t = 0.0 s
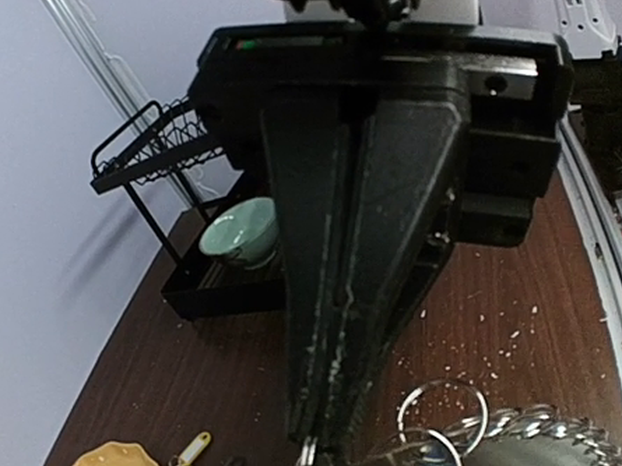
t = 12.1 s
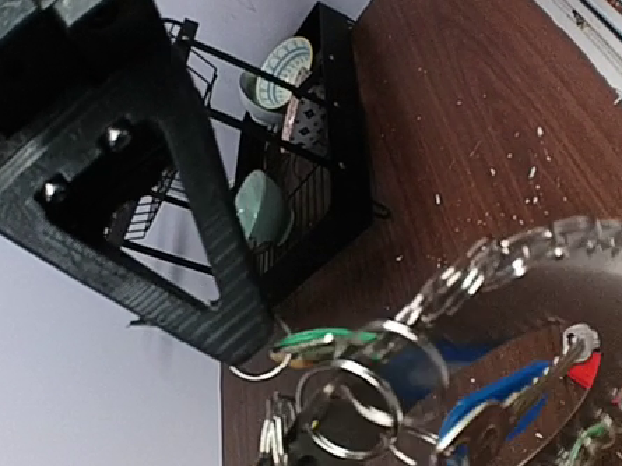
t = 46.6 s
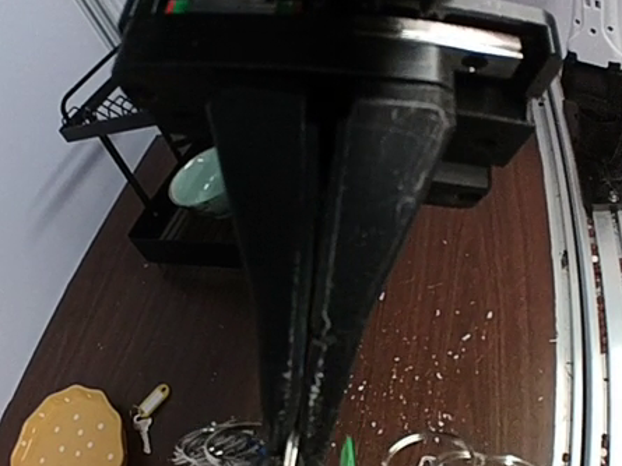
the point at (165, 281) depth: 62.2 cm
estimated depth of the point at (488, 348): 41.5 cm
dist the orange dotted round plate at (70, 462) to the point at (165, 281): 27.6 cm
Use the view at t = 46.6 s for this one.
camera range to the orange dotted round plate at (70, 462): 46.4 cm
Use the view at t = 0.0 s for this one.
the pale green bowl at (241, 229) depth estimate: 63.2 cm
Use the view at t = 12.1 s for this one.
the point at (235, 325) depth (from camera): 11.3 cm
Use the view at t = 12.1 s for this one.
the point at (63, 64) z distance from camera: 9.4 cm
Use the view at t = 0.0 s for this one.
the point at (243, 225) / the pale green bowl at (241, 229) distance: 0.8 cm
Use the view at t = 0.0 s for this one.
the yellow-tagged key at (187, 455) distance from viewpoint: 45.6 cm
